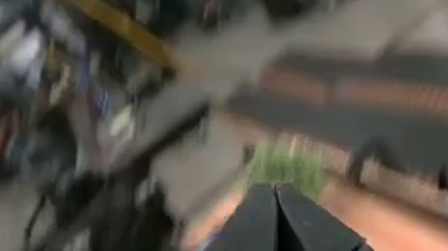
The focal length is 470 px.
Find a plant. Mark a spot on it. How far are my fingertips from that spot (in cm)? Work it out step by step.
Where the fingertips would meet: at (277, 200), depth ~ 10.9 cm
Plant: at (282, 166), depth ~ 73.9 cm
Forward = object depth - fingertip depth = 73.9 - 10.9 = 63.0 cm
Right of the fingertips ~ 6.9 cm
Down from the fingertips ~ 5.3 cm
Total distance = sqrt(forward**2 + right**2 + down**2) = sqrt(63.0**2 + 6.9**2 + 5.3**2) = 63.6 cm
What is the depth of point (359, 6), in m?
4.410
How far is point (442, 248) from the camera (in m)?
0.589
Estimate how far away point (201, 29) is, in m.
5.280
